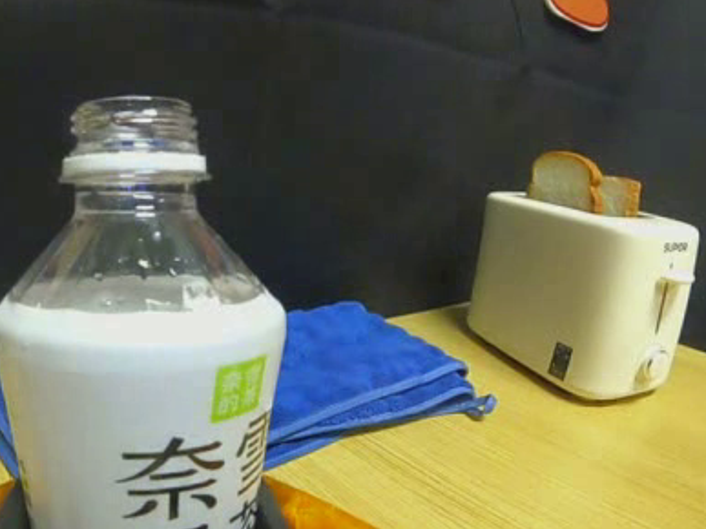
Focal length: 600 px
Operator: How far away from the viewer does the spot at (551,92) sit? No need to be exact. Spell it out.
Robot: sixty-nine centimetres
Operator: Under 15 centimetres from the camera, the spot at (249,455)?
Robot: yes
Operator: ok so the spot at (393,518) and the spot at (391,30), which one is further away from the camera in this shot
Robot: the spot at (391,30)
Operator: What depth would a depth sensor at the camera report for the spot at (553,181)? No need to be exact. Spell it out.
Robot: fifty-seven centimetres
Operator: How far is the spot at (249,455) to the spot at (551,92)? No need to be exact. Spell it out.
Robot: seventy-one centimetres
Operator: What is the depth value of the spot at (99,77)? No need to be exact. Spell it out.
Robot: thirty-five centimetres
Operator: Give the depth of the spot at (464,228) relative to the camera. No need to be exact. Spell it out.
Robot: sixty-five centimetres
